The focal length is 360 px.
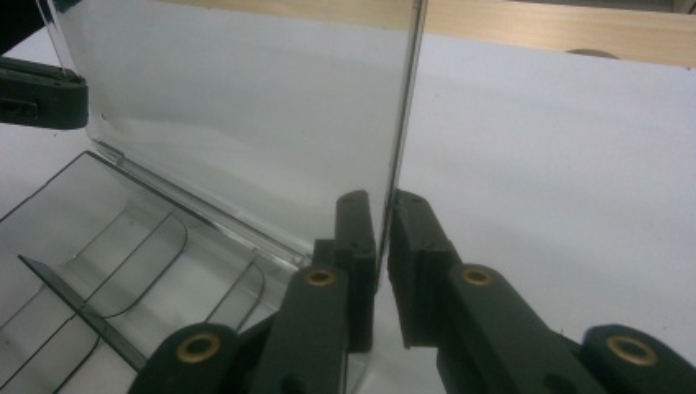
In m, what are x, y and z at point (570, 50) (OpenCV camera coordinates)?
(0.174, -0.114, 0.276)

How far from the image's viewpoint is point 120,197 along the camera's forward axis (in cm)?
23.2

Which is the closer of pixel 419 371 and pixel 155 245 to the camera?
pixel 419 371

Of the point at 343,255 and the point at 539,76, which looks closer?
the point at 343,255

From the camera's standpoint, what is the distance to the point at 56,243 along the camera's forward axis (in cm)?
21.9

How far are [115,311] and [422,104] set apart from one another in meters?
0.21

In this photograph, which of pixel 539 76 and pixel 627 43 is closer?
pixel 539 76

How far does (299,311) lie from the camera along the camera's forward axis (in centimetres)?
6.1

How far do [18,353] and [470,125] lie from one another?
0.28m

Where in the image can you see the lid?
(237, 107)

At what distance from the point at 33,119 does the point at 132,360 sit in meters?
0.12

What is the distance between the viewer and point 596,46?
273 millimetres

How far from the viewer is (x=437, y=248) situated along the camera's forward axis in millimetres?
75

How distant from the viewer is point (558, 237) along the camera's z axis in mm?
170

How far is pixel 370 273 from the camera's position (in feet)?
0.25

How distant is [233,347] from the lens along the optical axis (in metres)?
0.06

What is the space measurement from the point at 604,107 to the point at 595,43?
100 millimetres

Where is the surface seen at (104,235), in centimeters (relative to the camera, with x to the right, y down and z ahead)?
(-14.8, 2.4, 21.5)
